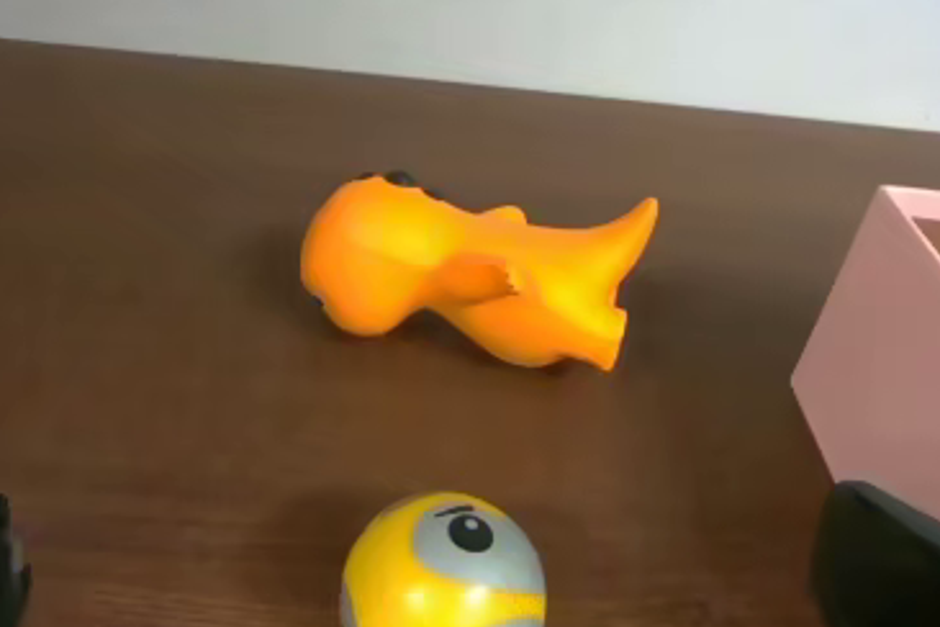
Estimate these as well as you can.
(1) Does the orange toy fall outside a 300 millimeters radius around the gripper's fingertips? Format: JSON
Solution: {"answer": false}
(2) Along the camera's depth axis, is the orange toy farther or closer than the yellow ball? Format: JSON
Solution: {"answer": "farther"}
(3) When the yellow ball is moved to the orange toy, is the motion up or down in the image? Format: JSON
Solution: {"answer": "up"}
